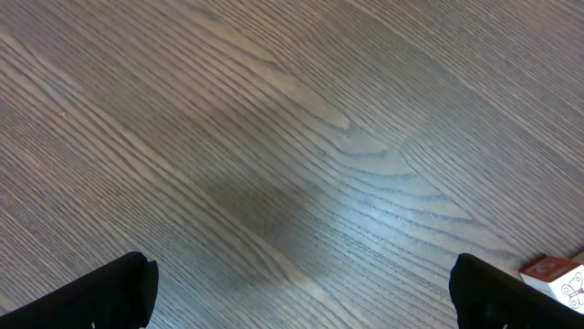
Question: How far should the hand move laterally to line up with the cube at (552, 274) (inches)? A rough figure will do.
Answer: right 8 inches

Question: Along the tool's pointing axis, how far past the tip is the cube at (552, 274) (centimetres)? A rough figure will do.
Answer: approx. 9 centimetres

